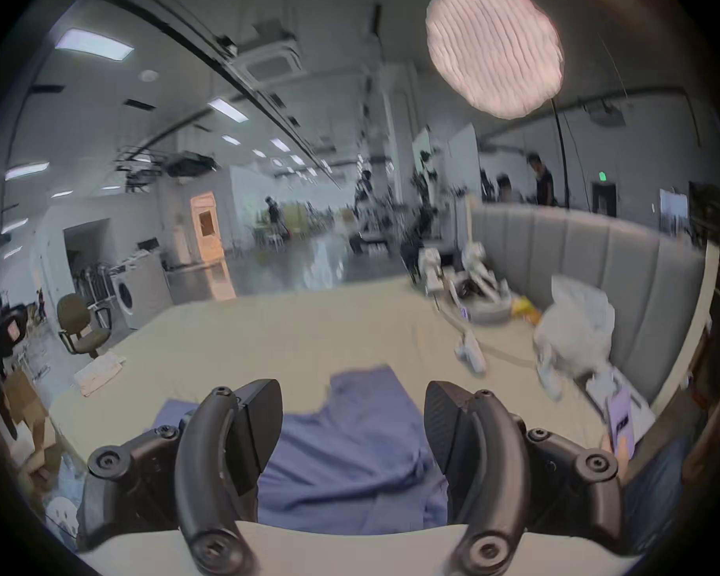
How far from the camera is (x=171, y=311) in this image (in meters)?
1.103

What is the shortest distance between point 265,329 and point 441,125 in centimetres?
758.5

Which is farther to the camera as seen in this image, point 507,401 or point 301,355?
point 301,355

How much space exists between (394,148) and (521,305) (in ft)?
19.720

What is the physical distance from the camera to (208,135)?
203.42 inches

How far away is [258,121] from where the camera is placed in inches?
215.69

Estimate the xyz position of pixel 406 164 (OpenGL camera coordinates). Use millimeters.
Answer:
(1270, 3338, -5352)

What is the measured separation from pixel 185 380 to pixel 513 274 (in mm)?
1259

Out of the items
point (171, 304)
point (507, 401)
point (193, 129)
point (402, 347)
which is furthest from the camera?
point (193, 129)

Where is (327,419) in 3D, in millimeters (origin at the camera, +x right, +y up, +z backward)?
(-66, -274, -412)

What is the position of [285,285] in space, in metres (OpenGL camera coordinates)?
(-1.010, 0.038, -2.937)

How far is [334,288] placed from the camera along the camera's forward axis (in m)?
1.163

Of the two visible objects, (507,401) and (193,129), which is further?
(193,129)

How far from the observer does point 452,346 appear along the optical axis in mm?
593

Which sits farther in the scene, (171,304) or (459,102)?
(459,102)

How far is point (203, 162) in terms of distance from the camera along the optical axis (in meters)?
5.095

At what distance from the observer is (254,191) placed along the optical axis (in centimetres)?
630.7

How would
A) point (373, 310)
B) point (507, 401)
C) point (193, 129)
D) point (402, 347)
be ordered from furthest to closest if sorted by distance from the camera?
point (193, 129), point (373, 310), point (402, 347), point (507, 401)

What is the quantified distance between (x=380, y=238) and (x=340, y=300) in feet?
10.411

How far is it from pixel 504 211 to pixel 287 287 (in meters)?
2.619

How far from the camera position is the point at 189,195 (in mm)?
5715

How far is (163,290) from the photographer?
2.100 m

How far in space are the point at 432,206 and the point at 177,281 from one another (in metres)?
5.603
